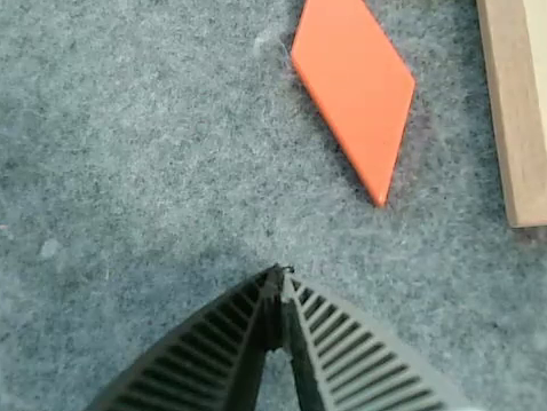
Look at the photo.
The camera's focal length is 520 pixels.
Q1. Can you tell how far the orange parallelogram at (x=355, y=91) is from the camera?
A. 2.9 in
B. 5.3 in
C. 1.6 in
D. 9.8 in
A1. B

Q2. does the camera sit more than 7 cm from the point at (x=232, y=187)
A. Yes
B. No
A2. A

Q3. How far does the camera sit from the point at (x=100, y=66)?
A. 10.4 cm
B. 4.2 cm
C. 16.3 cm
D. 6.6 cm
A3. C

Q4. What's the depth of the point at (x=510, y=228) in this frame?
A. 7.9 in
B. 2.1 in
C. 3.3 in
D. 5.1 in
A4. D

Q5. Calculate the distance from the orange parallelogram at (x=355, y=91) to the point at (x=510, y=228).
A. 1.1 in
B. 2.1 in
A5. B

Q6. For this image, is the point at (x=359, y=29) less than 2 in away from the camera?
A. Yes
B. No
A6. B

